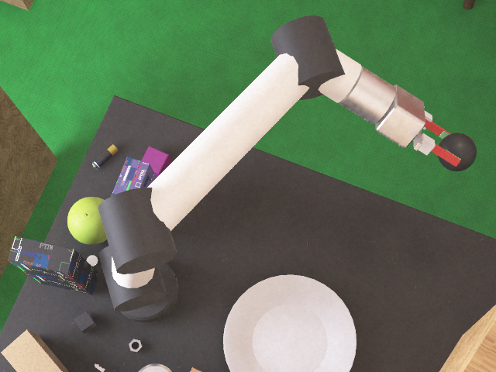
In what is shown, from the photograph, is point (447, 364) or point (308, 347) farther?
point (308, 347)

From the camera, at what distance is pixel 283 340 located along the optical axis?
160.8 cm

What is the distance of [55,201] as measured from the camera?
251.5 cm

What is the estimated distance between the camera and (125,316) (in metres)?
1.639

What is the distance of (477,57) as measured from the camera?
2.558 m

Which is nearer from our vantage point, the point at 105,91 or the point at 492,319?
the point at 492,319

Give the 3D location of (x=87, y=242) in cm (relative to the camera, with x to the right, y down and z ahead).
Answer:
(-26.3, 9.2, 163.1)

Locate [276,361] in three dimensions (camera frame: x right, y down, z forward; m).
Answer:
(0.046, 0.283, 1.600)

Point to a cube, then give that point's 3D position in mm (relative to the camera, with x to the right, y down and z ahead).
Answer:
(85, 322), at (-265, 222, 1616)

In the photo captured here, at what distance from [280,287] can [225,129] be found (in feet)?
1.269

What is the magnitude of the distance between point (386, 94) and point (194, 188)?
0.311 meters

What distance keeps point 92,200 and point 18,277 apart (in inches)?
35.99

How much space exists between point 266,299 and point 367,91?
16.35 inches

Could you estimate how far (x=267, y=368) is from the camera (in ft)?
5.240

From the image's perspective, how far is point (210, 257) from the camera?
65.29 inches

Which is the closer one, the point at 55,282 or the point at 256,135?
the point at 256,135

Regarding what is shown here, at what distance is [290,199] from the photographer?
66.09 inches

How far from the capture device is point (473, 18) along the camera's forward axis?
8.495 ft
